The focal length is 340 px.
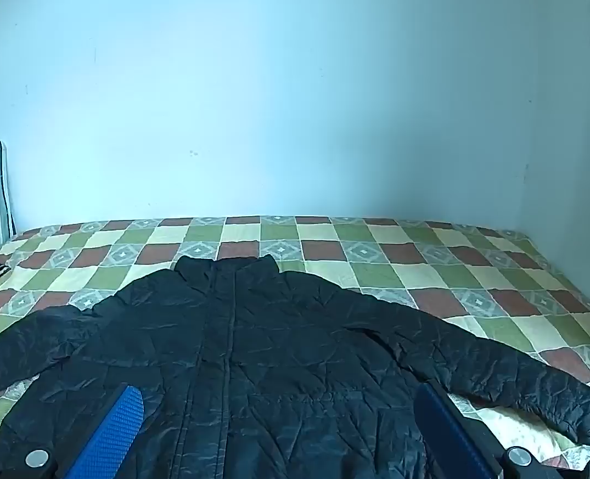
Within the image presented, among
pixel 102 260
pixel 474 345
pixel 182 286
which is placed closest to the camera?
pixel 474 345

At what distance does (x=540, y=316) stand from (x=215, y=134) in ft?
3.14

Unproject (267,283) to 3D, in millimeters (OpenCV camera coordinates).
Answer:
(-52, 82, 619)

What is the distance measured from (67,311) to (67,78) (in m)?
0.83

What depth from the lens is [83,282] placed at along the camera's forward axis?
2.109ft

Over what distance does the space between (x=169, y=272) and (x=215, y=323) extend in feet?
0.61

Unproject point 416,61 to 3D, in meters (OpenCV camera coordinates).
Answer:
(0.364, -0.549, 0.872)

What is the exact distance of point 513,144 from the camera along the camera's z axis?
0.95 metres

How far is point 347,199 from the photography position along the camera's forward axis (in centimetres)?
101.5

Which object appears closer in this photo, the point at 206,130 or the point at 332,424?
the point at 332,424

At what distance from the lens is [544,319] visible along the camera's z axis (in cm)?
55.7

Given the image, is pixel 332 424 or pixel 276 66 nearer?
pixel 332 424

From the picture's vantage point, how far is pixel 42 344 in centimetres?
40.8

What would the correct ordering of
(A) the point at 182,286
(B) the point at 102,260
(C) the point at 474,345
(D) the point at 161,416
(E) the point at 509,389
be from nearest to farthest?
1. (D) the point at 161,416
2. (E) the point at 509,389
3. (C) the point at 474,345
4. (A) the point at 182,286
5. (B) the point at 102,260

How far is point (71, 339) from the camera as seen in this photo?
42.6cm

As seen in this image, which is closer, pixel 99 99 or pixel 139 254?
pixel 139 254

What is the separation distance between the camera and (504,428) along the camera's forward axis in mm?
323

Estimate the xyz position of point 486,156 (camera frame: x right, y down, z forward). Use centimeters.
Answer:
(63.3, -29.8, 97.2)

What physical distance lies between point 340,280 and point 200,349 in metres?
0.33

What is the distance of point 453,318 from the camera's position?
56.1 centimetres

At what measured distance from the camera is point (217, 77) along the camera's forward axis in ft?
2.89

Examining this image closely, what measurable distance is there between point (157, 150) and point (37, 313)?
2.054 ft

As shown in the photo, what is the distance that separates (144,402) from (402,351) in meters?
0.36
